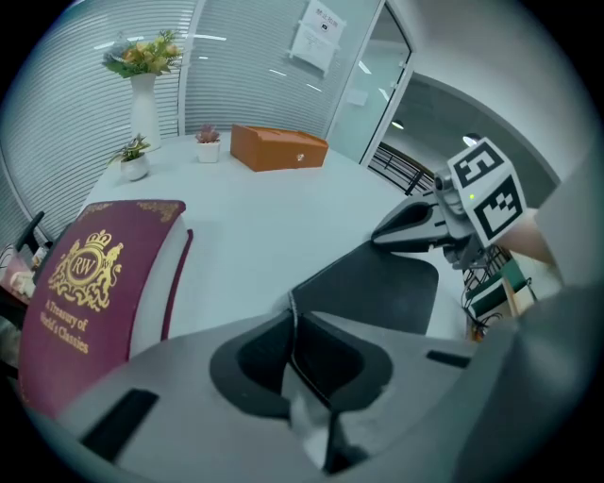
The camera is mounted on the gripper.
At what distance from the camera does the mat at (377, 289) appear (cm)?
15.1 cm.
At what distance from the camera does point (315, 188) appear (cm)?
29.7 cm.
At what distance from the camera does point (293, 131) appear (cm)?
40.0 cm.
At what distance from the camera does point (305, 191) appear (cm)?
27.5 cm.
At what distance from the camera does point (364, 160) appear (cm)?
178.0 cm.
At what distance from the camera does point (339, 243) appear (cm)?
19.3 cm.
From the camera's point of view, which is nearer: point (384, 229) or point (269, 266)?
Point (269, 266).
